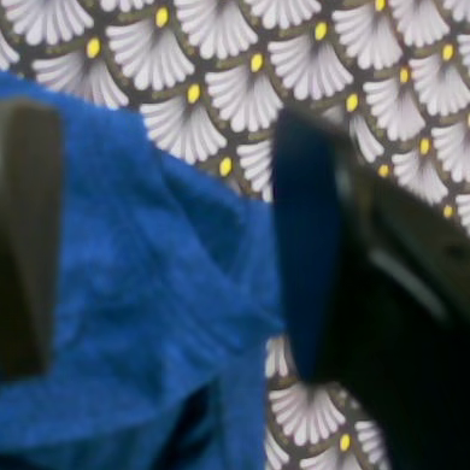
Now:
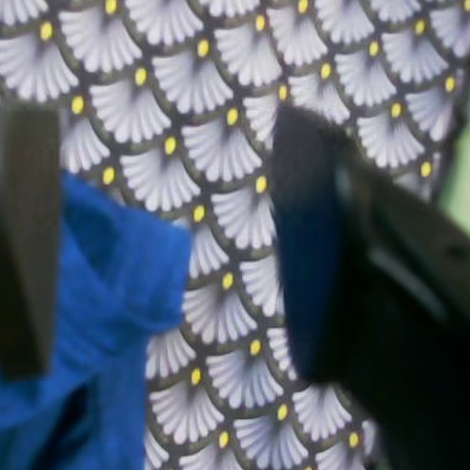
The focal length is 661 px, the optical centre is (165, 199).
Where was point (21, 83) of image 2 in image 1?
[137, 71]
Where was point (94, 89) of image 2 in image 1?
[210, 77]
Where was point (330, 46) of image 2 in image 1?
[452, 25]
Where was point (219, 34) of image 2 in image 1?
[338, 15]
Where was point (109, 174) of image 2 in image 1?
[225, 164]
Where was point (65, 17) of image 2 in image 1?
[180, 2]
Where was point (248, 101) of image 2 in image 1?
[369, 86]
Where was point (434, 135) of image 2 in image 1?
out of view
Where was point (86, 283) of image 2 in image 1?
[209, 278]
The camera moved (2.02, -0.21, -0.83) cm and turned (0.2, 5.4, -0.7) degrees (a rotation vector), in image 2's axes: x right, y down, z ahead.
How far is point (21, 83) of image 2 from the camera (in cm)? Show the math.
Match in image 1: (137, 71)
Lens distortion: small
Corrected for the turn = (137, 71) rotated by (-0.2, -5.4, 0.7) degrees = (76, 72)
Parallax in x = 76 − 21 = 55 px
Pixels from centre = 76 − 165 = -89 px
Depth = (focal length × move right − pixels from centre × move ahead) / parallax = (661 × 2.02 − (-89) × (-0.83)) / 55 = (1335.22 − 73.87) / 55 = 1261.35 / 55 = 22.9 cm
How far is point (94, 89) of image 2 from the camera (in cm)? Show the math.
Match in image 1: (210, 77)
Lens distortion: small
Corrected for the turn = (210, 77) rotated by (-0.2, -5.4, 0.7) degrees = (149, 80)
Parallax in x = 149 − 94 = 55 px
Pixels from centre = 149 − 165 = -16 px
Depth = (focal length × move right − pixels from centre × move ahead) / parallax = (661 × 2.02 − (-16) × (-0.83)) / 55 = (1335.22 − 13.28) / 55 = 1321.94 / 55 = 24.0 cm
